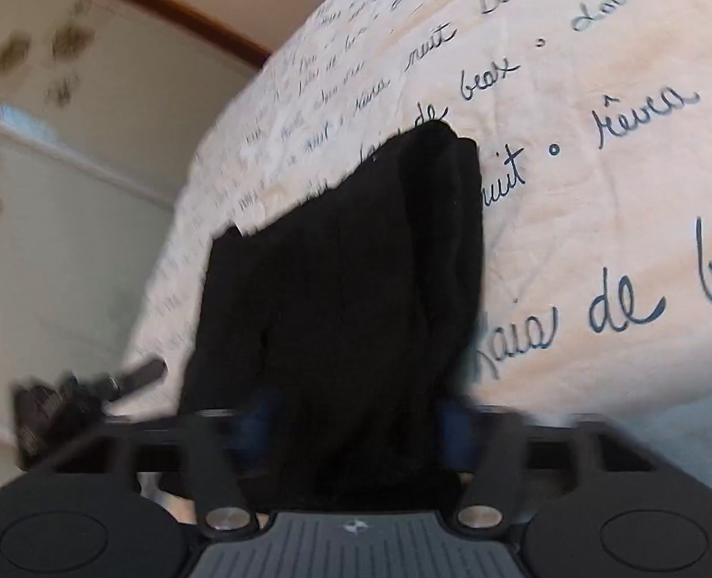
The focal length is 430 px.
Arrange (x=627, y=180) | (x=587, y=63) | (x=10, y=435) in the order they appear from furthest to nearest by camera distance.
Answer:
(x=10, y=435) > (x=587, y=63) > (x=627, y=180)

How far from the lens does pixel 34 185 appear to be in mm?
907

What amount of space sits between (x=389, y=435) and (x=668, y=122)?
13.2cm

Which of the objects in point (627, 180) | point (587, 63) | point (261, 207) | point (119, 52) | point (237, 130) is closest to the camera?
point (627, 180)

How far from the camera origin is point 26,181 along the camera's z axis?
0.892m

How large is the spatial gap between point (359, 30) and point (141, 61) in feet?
4.287

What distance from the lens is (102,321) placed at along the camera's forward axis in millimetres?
957

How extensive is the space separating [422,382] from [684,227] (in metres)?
0.091

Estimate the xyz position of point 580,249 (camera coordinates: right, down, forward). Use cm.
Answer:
(6.4, -1.2, 11.1)

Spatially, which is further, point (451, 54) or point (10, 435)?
point (10, 435)

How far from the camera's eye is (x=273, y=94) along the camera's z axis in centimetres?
51.0

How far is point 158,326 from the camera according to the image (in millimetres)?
551

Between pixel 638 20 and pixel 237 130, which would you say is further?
pixel 237 130

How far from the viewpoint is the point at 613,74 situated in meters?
0.115

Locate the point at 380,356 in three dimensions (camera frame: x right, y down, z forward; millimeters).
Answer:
(8, 23, 147)

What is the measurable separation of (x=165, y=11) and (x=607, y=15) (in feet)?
5.743

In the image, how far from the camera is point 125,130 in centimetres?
113.7

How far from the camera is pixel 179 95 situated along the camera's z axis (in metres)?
1.302

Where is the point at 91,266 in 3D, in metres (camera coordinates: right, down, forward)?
(-0.691, -0.061, 0.971)

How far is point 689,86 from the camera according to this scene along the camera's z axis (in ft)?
0.293

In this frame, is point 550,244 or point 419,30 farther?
point 419,30

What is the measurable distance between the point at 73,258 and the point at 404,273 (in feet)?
3.595

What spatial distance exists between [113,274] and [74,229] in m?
0.170
